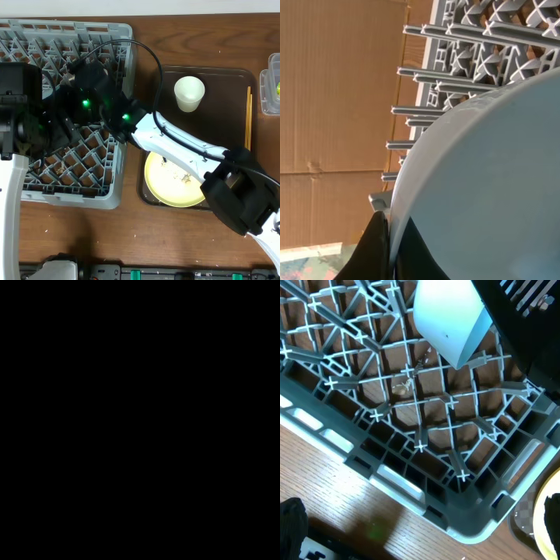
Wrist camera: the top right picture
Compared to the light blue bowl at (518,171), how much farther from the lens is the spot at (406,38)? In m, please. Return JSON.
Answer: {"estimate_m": 0.418}
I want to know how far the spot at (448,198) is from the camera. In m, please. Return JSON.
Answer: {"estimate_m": 0.116}
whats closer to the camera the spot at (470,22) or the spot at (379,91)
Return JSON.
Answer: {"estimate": "spot at (470,22)"}
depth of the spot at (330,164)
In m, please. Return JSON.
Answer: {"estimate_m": 0.577}
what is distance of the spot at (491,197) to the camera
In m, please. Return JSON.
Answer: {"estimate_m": 0.126}
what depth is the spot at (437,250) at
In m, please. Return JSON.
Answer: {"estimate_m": 0.120}
